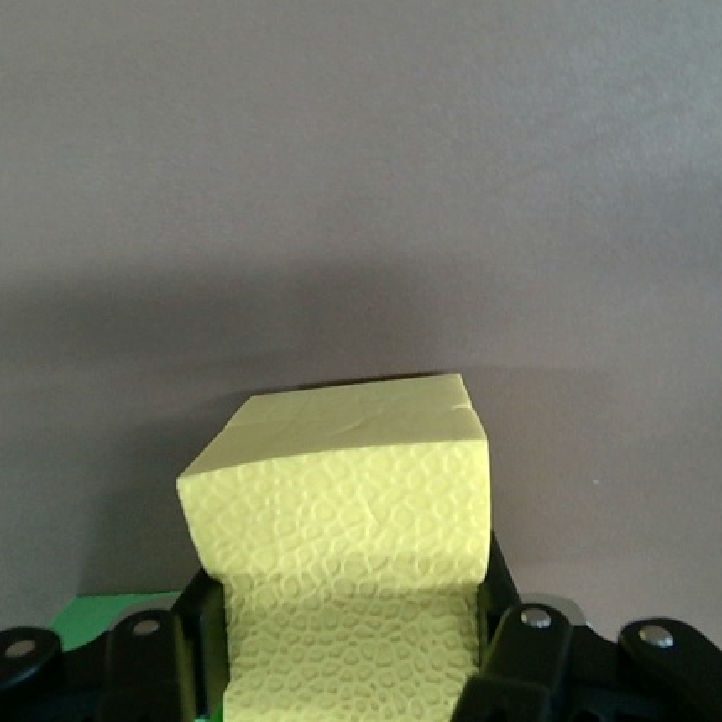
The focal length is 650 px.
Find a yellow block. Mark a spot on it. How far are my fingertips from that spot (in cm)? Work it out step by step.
Where the fingertips would meet: at (359, 558), depth ≈ 16.4 cm
Yellow block: at (336, 504), depth ≈ 13.0 cm
Forward = object depth − fingertip depth = 13.0 − 16.4 = -3.4 cm
Right of the fingertips ≈ -0.2 cm
Down from the fingertips ≈ -2.3 cm
Distance = √(forward² + right² + down²) = √((-3.4)² + (-0.2)² + (-2.3)²) = 4.1 cm
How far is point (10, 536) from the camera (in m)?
0.22
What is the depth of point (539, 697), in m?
0.09
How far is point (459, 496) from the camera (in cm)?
12.9
